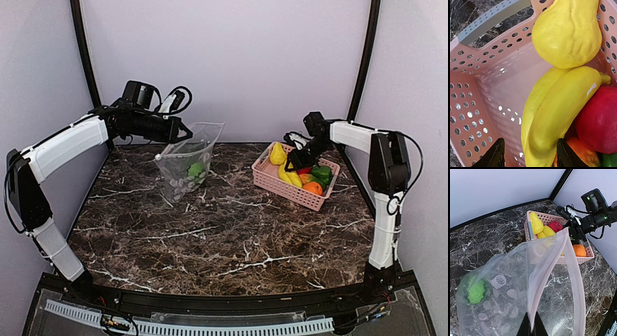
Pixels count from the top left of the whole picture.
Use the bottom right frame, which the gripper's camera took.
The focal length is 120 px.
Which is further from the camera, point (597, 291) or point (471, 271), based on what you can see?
point (597, 291)

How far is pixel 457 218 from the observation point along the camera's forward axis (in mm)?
393

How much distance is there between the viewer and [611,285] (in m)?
0.564

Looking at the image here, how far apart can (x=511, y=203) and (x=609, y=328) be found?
800mm

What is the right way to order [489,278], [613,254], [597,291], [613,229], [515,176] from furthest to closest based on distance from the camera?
[613,254] > [613,229] > [597,291] > [515,176] > [489,278]

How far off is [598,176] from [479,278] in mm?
758

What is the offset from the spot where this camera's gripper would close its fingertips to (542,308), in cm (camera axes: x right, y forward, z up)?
(3.3, 27.8, -13.2)

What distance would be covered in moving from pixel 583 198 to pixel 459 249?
0.453 meters

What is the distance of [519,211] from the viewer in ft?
1.851

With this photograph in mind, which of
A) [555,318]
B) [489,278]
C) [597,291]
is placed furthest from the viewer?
[597,291]

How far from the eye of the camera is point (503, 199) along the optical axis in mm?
503

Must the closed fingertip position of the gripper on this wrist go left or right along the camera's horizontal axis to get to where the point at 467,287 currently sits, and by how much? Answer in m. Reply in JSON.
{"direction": "left", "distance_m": 0.183}

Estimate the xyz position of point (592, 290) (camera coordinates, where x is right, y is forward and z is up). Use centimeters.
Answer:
(27.7, 49.3, -17.7)

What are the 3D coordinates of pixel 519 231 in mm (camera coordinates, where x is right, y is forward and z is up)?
(-61, 499, 91)

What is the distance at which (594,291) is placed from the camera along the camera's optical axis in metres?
0.494

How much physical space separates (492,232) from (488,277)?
0.202 meters

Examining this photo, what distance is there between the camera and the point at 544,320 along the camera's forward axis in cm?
35.3

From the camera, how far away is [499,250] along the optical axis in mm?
418

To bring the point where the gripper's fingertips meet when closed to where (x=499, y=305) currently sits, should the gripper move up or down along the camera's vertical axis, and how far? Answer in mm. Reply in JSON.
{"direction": "down", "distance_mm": 91}

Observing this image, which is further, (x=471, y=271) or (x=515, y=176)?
(x=515, y=176)

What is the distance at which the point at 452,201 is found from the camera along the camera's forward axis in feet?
1.041

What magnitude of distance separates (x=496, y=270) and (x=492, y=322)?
5.91 inches

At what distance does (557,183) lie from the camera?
2.264 ft

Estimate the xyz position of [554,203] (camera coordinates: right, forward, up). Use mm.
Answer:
(156, 806, 349)

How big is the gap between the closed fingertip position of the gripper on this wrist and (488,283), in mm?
255

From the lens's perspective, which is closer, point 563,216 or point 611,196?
point 563,216

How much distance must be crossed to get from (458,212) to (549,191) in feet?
1.950
